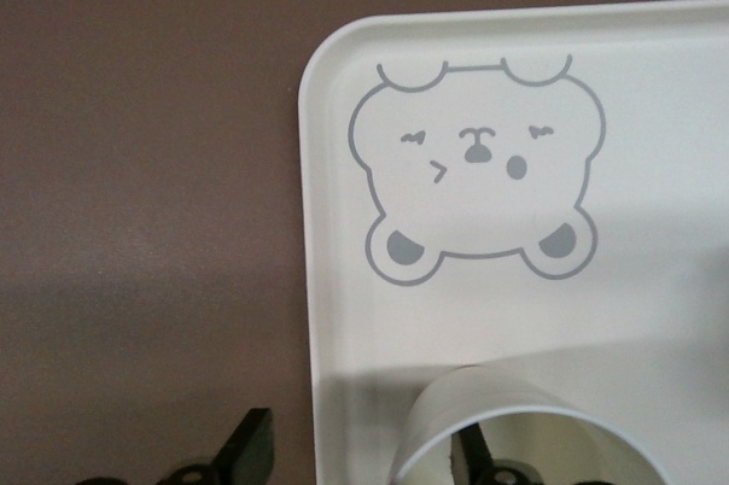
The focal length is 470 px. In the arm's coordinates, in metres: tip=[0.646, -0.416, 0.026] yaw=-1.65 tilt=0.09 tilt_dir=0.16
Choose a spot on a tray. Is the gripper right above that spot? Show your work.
Tray: at (537, 186)
Spot straight below the gripper: (366, 420)
Offset right in the picture ≈ 0.071 m
Offset up in the picture ≈ 0.095 m
Picture right, in the arm's axes = (cos(yaw), sin(yaw)) = (cos(-1.65), sin(-1.65)) = (-0.079, -0.997)
Picture up, in the arm's axes = (-sin(yaw), cos(yaw)) = (0.997, -0.079)
Move = offset right × picture right + offset up × picture up = 0.071 × (-0.079, -0.997) + 0.095 × (0.997, -0.079) = (0.089, -0.078) m
Target = tip + move = (0.646, -0.416) + (0.089, -0.078) = (0.735, -0.494) m
Distance to move = √(0.089² + (-0.078)²) = 0.118 m
Lined up (within 0.02 m)? 0.118 ≥ 0.02, so no
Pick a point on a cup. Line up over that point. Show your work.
Cup: at (529, 427)
Spot straight below the gripper: (366, 420)
Offset right in the picture ≈ 0.065 m
Offset up in the picture ≈ -0.003 m
Picture right, in the arm's axes = (cos(yaw), sin(yaw)) = (cos(-1.65), sin(-1.65)) = (-0.079, -0.997)
Picture up, in the arm's axes = (-sin(yaw), cos(yaw)) = (0.997, -0.079)
Move = offset right × picture right + offset up × picture up = 0.065 × (-0.079, -0.997) + (-0.003) × (0.997, -0.079) = (-0.008, -0.065) m
Target = tip + move = (0.646, -0.416) + (-0.008, -0.065) = (0.638, -0.481) m
Distance to move = √((-0.008)² + (-0.065)²) = 0.065 m
Already lined up (within 0.02 m)? 0.065 ≥ 0.02, so no
